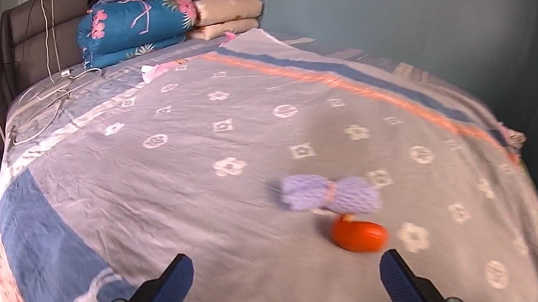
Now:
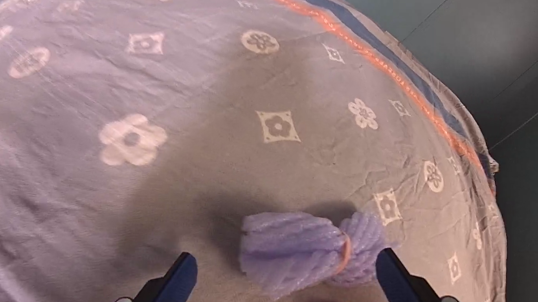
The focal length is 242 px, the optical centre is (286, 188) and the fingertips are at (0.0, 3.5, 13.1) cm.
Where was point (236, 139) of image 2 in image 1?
[280, 160]
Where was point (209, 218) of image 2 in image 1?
[268, 191]
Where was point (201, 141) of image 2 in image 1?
[262, 163]
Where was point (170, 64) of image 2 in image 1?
[239, 134]
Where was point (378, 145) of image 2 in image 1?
[369, 146]
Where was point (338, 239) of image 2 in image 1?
[326, 184]
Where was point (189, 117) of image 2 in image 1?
[254, 154]
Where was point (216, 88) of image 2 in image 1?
[265, 140]
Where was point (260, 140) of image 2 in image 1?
[292, 158]
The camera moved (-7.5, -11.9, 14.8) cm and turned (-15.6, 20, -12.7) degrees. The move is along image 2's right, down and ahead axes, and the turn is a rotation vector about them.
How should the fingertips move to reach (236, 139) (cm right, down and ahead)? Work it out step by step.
In image 1: (280, 160)
Lens distortion: small
Without the rotation = (280, 160) rotated by (15.6, -20, 12.7) degrees = (203, 73)
Parallax in y = 73 - 139 = -66 px
Pixels from centre = 73 - 188 = -115 px
Depth = (focal length · move down - pixels from centre · move ahead) / parallax = (242 · (-11.9) - (-115) · 14.8) / (-66) = (-2879.8 - (-1702)) / (-66) = -1177.8 / (-66) = 17.8 cm
Right of the camera = (x - centre x) · depth / focal length = (236 - 286) · 17.8 / 242 = -3.7 cm
Down from the camera = (y - centre y) · depth / focal length = (139 - 188) · 17.8 / 242 = -3.6 cm
From the fingertips = (right, down, depth) - fingertips = (-3.7, -3.6, 17.8) - (0.0, 3.5, 13.1) = (-3.7, -7.1, 4.7) cm
Between the fingers? no
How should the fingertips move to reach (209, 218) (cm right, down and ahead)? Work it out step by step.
In image 1: (268, 191)
Lens distortion: small
Without the rotation = (268, 191) rotated by (15.6, -20, 12.7) degrees = (182, 105)
Parallax in y = 105 - 218 = -113 px
Pixels from centre = 105 - 188 = -83 px
Depth = (focal length · move down - pixels from centre · move ahead) / parallax = (242 · (-11.9) - (-83) · 14.8) / (-113) = (-2879.8 - (-1228.4)) / (-113) = -1651.4 / (-113) = 14.6 cm
Right of the camera ≈ -4.8 cm
Down from the camera ≈ 1.9 cm
From the fingertips = (right, down, depth) - fingertips = (-4.8, 1.9, 14.6) - (0.0, 3.5, 13.1) = (-4.8, -1.6, 1.5) cm
Between the fingers? no
